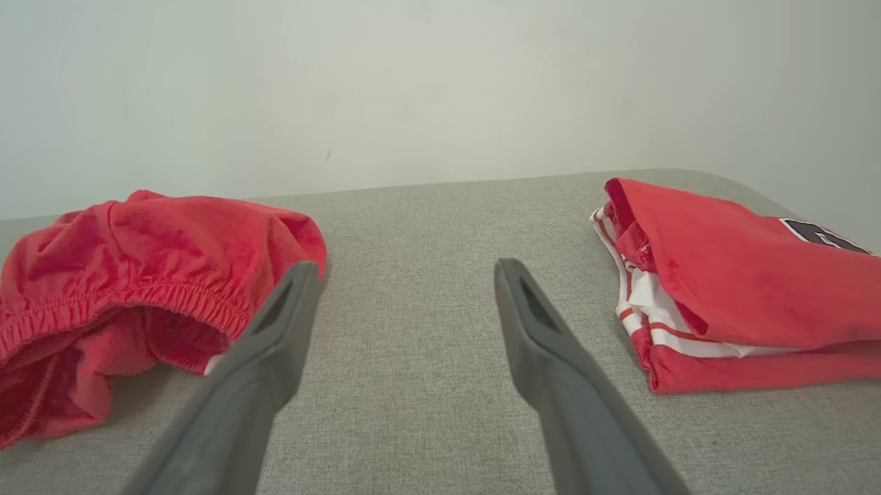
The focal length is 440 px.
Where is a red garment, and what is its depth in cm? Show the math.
Position in the image: (139, 283)
Endpoints: (76, 212), (152, 365)
Size in the image = sqrt((152 - 76)^2 + (365 - 212)^2) = 171 px
True size ≈ 8.7 cm
Depth = focal length * true size / size in the image = 440 * 8.7 / 171 = 22.4 cm
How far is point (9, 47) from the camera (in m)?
0.586
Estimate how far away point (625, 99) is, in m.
0.622
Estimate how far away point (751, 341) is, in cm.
21.5
